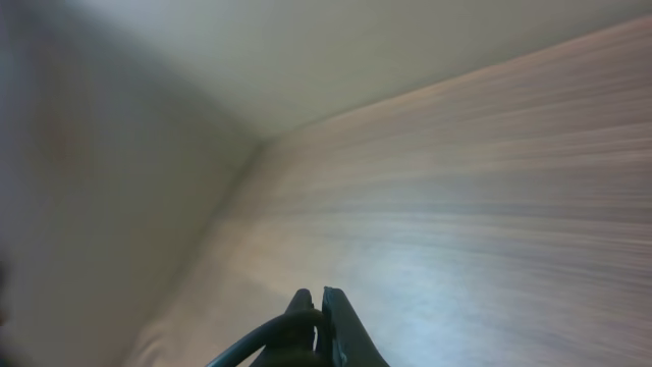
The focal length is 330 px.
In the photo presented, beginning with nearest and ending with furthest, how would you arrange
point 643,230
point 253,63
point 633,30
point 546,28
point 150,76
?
point 643,230 → point 633,30 → point 546,28 → point 253,63 → point 150,76

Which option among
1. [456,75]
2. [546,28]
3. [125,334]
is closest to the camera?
[546,28]

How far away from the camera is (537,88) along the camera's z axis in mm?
361

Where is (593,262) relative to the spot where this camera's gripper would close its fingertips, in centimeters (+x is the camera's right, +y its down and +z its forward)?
(19.5, 2.3, 14.0)

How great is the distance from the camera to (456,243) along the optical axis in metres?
0.32

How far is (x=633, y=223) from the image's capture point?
9.10 inches

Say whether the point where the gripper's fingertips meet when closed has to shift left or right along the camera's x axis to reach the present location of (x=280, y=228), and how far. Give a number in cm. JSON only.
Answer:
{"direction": "left", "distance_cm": 7.6}

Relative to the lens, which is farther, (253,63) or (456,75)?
(253,63)

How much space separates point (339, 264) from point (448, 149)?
0.658ft

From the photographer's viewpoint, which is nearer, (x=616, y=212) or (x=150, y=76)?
(x=616, y=212)

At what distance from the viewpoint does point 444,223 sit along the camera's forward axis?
0.35m

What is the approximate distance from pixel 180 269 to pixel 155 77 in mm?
515

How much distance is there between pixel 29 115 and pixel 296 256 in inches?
28.05

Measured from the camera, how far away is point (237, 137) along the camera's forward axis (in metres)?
0.99

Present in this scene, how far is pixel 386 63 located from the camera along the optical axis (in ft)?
1.74

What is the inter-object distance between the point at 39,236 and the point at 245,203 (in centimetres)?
45.6

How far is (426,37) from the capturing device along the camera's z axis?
456 millimetres

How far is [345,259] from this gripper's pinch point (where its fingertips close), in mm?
341

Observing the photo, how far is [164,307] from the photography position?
0.80 m

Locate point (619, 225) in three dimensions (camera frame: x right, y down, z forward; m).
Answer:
(0.215, 0.031, 0.236)

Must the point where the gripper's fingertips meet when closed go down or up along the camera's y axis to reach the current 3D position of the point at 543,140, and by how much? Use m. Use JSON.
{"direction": "up", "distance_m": 0.076}

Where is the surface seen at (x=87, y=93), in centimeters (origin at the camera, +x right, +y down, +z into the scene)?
(-57.4, -21.8, 79.7)

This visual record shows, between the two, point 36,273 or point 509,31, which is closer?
point 509,31

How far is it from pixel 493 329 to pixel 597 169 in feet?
0.51

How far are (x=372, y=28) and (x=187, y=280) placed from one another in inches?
26.73

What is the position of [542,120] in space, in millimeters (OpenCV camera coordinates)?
(224, -63, 333)

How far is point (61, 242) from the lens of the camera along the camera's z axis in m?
0.75
